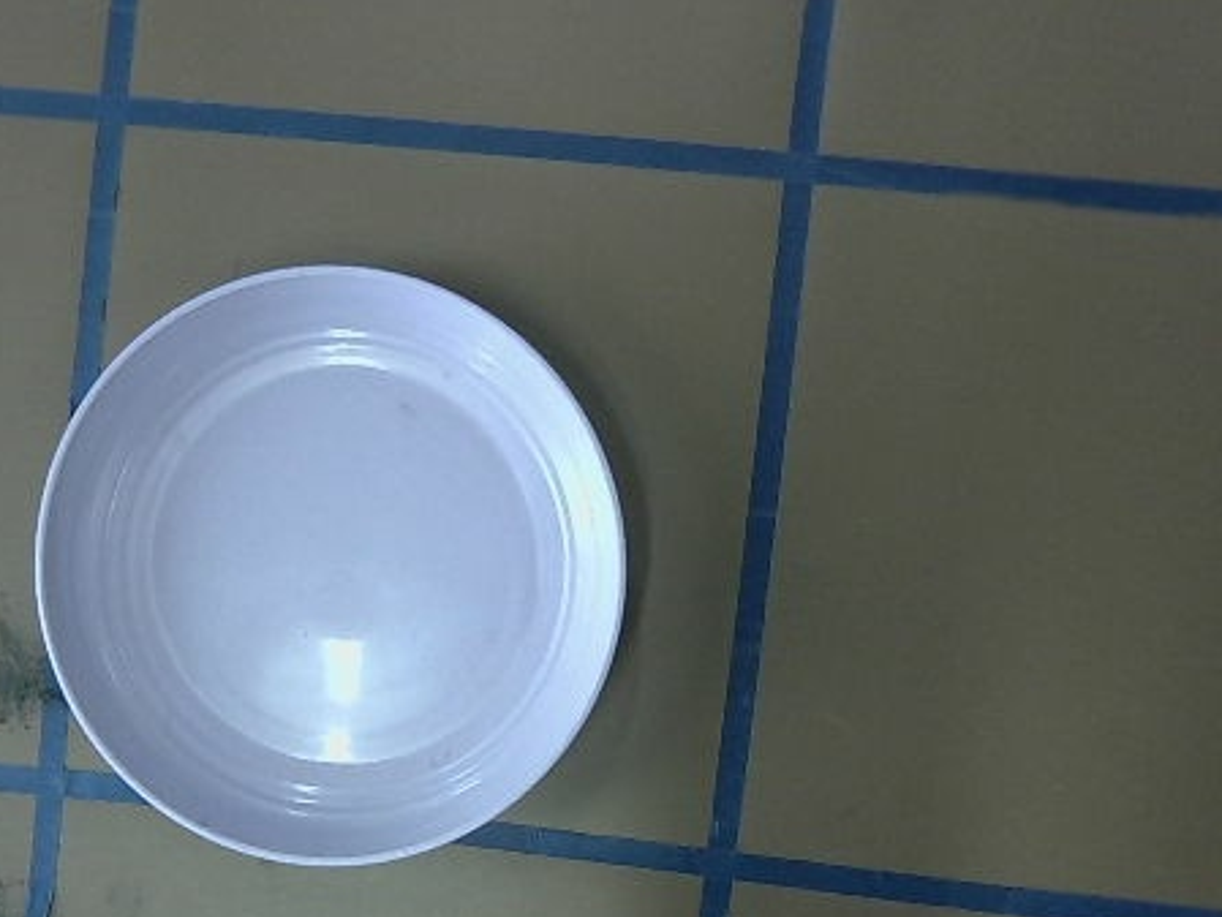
The true width of the plate is 19.9 cm.
The distance between the lens and the plate is 44.1 cm.
